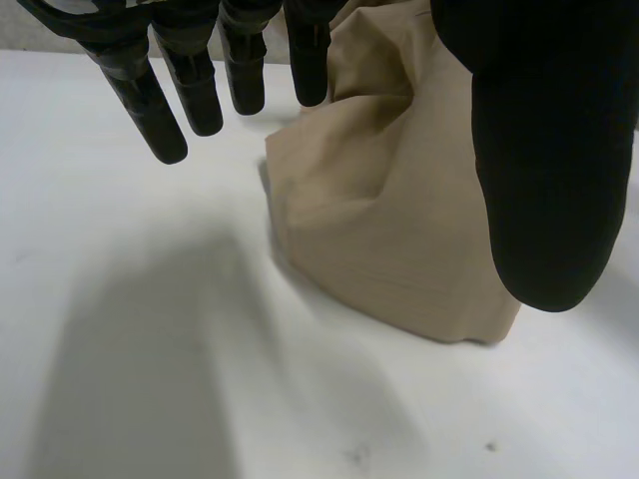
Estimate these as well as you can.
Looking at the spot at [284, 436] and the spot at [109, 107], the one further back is the spot at [109, 107].
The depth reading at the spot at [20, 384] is 0.249 m.
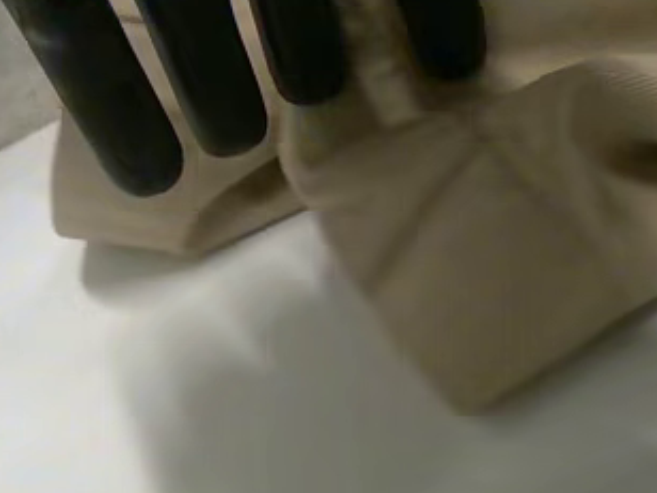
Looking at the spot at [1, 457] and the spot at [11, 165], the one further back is the spot at [11, 165].
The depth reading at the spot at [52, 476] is 0.311 m.
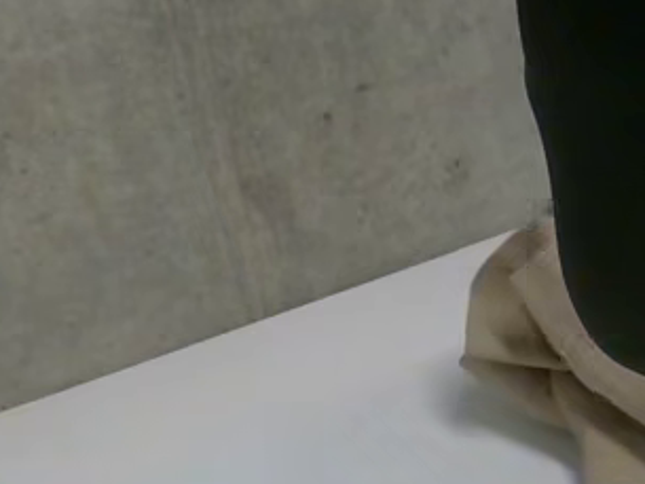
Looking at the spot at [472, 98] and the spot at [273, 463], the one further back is the spot at [472, 98].
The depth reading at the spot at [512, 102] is 0.789 m.
